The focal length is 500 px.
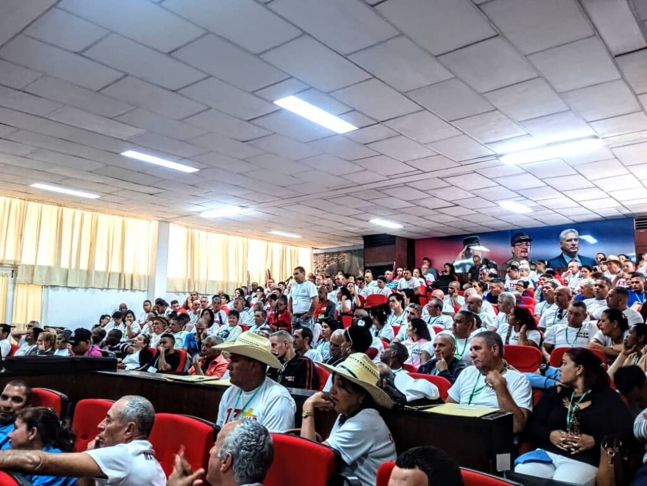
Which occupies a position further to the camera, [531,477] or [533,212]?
[533,212]

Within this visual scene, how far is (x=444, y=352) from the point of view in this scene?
155 inches

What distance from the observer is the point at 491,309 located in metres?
6.64

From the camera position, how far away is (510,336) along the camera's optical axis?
5.34m

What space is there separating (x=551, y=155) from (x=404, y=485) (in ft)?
21.3

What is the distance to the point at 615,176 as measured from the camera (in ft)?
25.9

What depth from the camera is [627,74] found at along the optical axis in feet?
14.8

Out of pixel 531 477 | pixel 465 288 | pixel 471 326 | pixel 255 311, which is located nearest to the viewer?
pixel 531 477

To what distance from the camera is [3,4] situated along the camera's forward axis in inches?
143

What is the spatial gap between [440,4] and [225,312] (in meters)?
7.00

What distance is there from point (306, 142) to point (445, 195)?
3833 millimetres

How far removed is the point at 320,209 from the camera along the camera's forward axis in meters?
10.6

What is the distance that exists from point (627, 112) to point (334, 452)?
525cm

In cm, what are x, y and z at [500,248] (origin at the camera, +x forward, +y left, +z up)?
(1297, -456, -14)

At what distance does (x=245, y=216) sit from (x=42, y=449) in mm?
9262

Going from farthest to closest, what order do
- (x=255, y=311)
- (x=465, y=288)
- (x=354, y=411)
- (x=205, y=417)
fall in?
(x=465, y=288) > (x=255, y=311) > (x=205, y=417) > (x=354, y=411)

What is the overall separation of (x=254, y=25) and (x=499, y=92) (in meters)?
2.51

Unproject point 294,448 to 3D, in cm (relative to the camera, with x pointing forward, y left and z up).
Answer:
(195, 11, -80)

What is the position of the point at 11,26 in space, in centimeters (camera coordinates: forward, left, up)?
(392, 244, 169)

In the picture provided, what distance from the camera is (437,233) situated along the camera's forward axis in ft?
44.3

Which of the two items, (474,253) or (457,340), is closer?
(457,340)

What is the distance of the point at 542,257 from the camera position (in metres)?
12.3

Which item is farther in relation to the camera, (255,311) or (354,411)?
(255,311)
